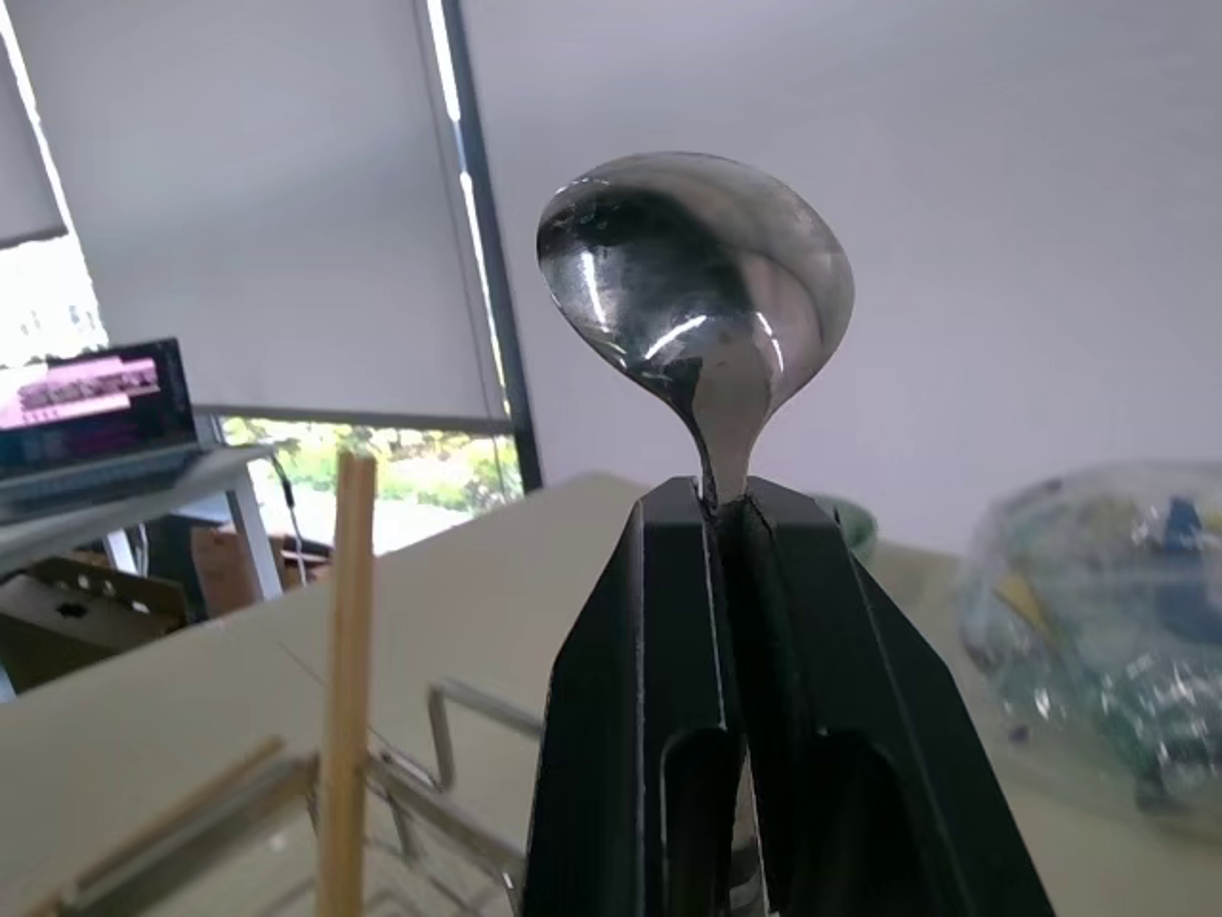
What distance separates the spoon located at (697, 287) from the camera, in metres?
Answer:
Around 0.099 metres.
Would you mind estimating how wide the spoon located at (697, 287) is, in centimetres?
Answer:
I'd estimate 3.7 centimetres.
